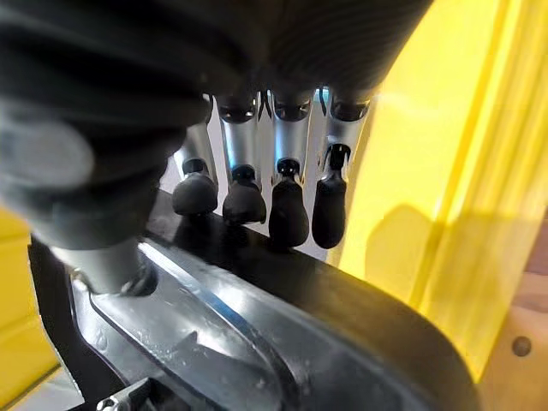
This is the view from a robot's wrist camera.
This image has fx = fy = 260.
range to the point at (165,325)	14.9 cm.
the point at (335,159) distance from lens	12.5 cm.
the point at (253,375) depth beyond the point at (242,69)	6.8 cm.
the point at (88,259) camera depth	6.8 cm.
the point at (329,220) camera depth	13.2 cm.
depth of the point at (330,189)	13.1 cm.
